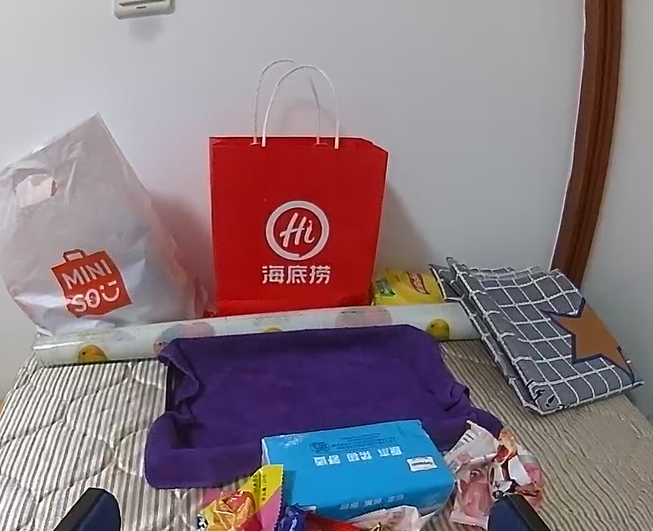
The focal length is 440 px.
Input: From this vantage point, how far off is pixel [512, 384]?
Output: About 0.556 meters from the camera.
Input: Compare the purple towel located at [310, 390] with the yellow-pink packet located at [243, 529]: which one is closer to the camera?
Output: Closer: the yellow-pink packet
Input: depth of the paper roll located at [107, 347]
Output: Roughly 0.525 meters from the viewpoint.
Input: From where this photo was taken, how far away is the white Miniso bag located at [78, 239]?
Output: About 0.485 meters.
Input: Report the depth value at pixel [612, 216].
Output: Looks like 0.744 meters.
